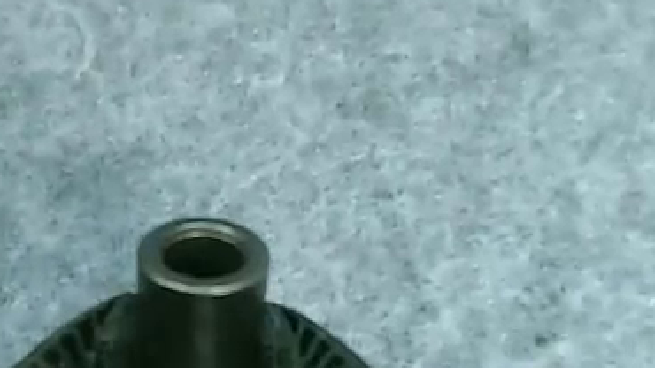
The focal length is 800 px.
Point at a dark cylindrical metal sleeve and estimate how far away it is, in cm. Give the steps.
Position in the image: (204, 268)
Edges: (139, 342), (259, 350)
Size in pixels = √((259 - 139)² + (350 - 342)²) = 120 px
Real size ≈ 1.7 cm
Distance from the camera = focal length × real size / size in pixels = 800 × 1.7 / 120 = 11.3 cm
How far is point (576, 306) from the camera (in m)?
0.148
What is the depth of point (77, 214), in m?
0.157
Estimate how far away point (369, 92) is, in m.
0.154
